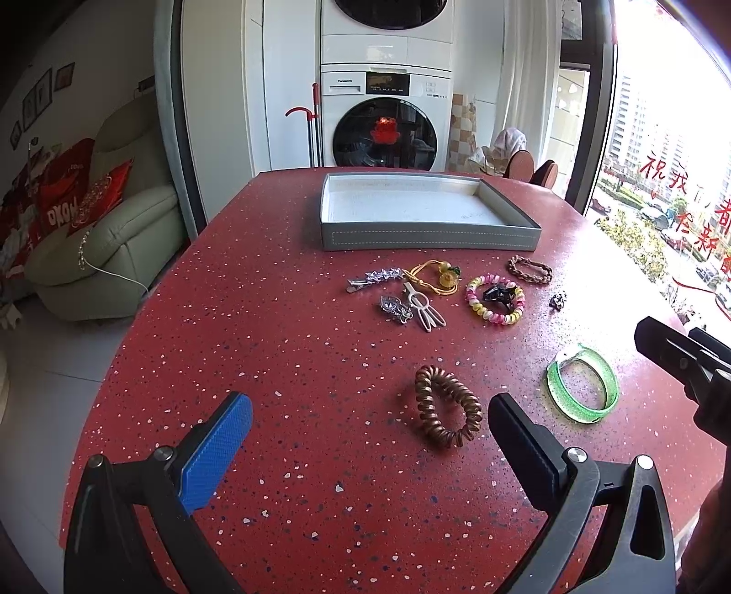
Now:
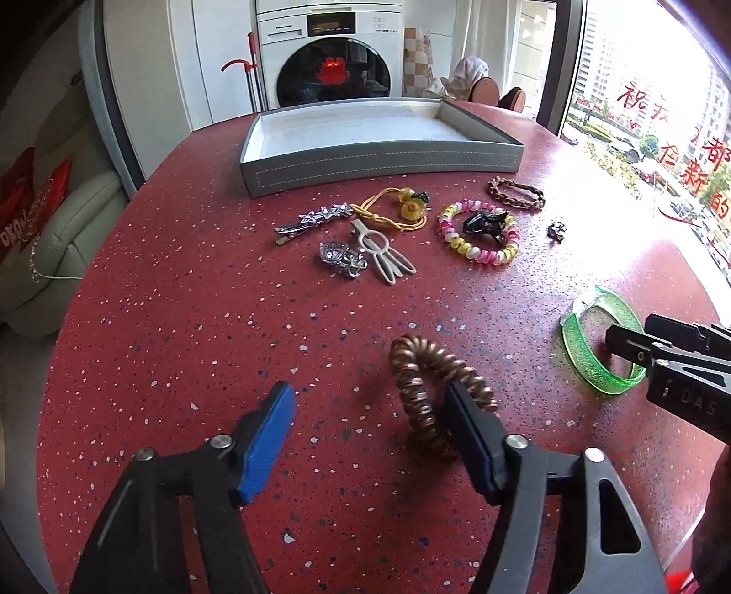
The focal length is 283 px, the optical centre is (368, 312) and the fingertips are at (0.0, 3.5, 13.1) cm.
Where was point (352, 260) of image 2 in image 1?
[403, 311]
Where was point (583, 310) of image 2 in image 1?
[564, 360]
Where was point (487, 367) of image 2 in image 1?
[487, 391]
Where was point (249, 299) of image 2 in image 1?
[326, 328]
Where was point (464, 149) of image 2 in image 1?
[492, 231]
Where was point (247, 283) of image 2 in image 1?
[324, 316]
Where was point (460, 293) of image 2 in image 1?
[475, 342]
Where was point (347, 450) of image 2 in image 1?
[389, 431]
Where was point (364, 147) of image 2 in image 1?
[417, 225]
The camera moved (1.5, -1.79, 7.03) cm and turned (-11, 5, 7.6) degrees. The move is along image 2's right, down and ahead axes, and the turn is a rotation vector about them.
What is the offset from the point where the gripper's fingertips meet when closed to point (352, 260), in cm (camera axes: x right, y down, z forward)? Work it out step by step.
Match in image 1: (403, 311)
Lens distortion: small
Corrected for the turn = (403, 311) rotated by (11, -5, -7.6) degrees = (375, 253)
Shift in x = 375 − 352 = 23 px
Pixels from centre = 375 − 368 = 7 px
Depth = (focal length × move right − pixels from centre × move ahead) ÷ shift = (283 × 1.5 − 7 × 7.03) ÷ 23 = (424.5 − 49.21) ÷ 23 = 375.29 ÷ 23 = 16.3 cm
Right of the camera = (x − centre x) × depth ÷ focal length = (352 − 368) × 16.3 ÷ 283 = -0.9 cm
Down from the camera = (y − centre y) × depth ÷ focal length = (260 − 312) × 16.3 ÷ 283 = -3.0 cm
From the fingertips = (right, down, depth) − fingertips = (-0.9, -3.0, 16.3) − (0.0, 3.5, 13.1) = (-0.9, -6.5, 3.2) cm
Would the fingertips close on that exact spot? no
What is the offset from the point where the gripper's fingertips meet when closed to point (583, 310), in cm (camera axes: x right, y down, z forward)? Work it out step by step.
Match in image 1: (564, 360)
Lens distortion: significant, but it mostly cancels in the depth
Corrected for the turn = (564, 360) rotated by (11, -5, -7.6) degrees = (529, 281)
Shift in x = 529 − 583 = -54 px
Pixels from centre = 529 − 368 = 161 px
Depth = (focal length × move right − pixels from centre × move ahead) ÷ shift = (283 × 1.5 − 161 × 7.03) ÷ (-54) = (424.5 − 1131.83) ÷ (-54) = -707.33 ÷ (-54) = 13.1 cm
Right of the camera ≈ 12.7 cm
Down from the camera ≈ -0.1 cm
From the fingertips = (right, down, depth) − fingertips = (12.7, -0.1, 13.1) − (0.0, 3.5, 13.1) = (12.7, -3.6, 0.0) cm
Would the fingertips close on that exact spot? no
